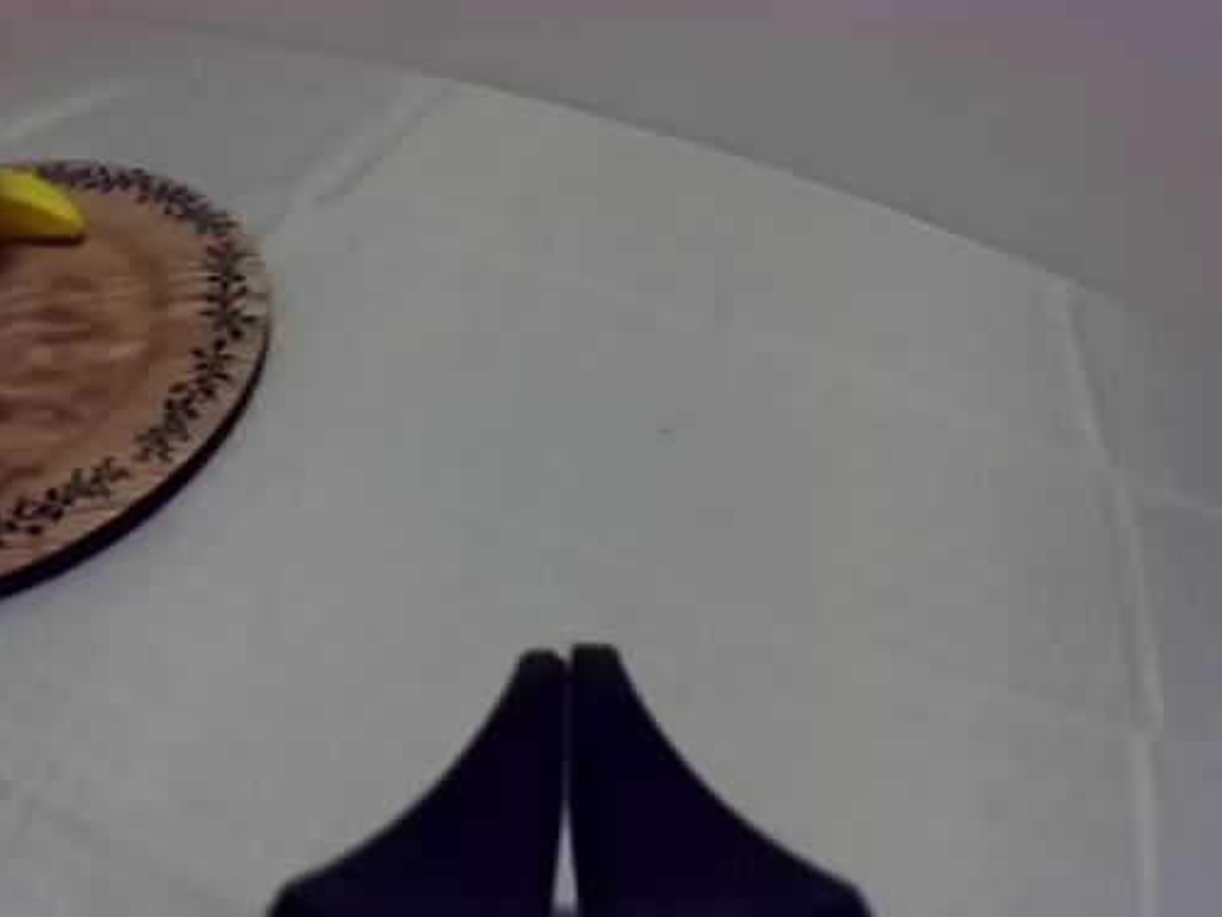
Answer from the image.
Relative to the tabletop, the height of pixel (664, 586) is 0.0 inches.
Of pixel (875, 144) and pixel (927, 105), pixel (927, 105) is higher.
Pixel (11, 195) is 1.0 inches above the tabletop.
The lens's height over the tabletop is 10.4 inches.
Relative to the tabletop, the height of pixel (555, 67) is 0.9 inches.
